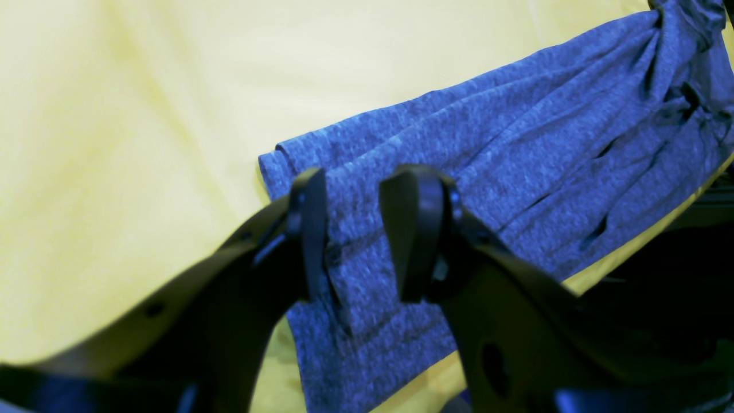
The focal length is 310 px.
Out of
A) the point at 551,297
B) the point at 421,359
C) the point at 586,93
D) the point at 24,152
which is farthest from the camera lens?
the point at 586,93

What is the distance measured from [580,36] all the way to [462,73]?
0.137 meters

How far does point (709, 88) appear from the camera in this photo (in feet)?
1.141

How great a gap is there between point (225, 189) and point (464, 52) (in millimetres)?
185

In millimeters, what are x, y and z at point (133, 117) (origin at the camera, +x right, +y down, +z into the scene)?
(-110, -43, 142)

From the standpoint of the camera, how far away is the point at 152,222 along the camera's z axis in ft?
0.475

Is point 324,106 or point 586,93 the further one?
point 586,93

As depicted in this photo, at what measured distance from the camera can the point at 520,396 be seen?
0.214 feet

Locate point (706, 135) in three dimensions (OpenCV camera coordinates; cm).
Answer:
(37.8, -8.5, 34.6)

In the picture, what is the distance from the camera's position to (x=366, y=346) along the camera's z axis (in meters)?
0.170

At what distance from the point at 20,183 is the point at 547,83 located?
0.324 metres

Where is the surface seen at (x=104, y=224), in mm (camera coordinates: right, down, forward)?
(-120, 7, 138)

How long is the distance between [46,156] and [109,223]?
3.6 centimetres

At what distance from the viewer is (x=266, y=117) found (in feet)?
0.545

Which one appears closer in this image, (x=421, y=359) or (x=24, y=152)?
(x=24, y=152)

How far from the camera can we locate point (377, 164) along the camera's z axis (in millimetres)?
178

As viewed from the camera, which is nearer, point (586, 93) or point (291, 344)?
point (291, 344)

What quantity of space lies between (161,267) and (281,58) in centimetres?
12.3

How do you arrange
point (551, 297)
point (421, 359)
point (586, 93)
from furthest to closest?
point (586, 93)
point (421, 359)
point (551, 297)

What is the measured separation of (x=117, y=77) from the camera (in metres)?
0.140

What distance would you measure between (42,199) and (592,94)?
37.3cm

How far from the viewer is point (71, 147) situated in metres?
0.134

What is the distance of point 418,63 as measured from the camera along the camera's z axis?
0.206m
